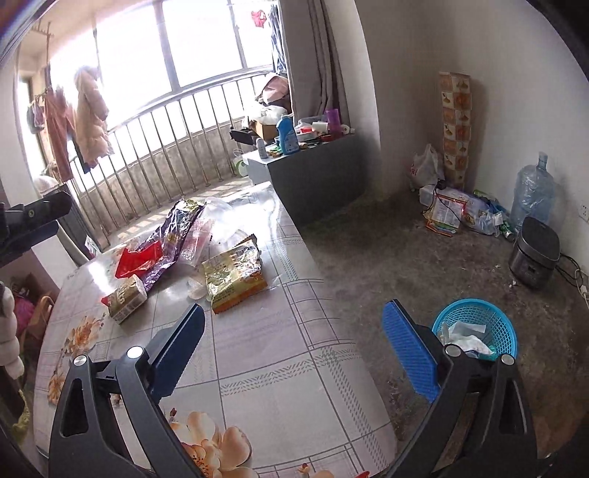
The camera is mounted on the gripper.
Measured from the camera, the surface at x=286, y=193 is 1119 millimeters away.
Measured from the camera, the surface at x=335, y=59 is 1045 millimeters away.
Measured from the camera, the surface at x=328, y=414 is 151 millimeters away.
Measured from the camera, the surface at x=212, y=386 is 188 millimeters away.
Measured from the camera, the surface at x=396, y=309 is 92 millimeters away.
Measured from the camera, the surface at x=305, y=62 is 1065 millimeters away.
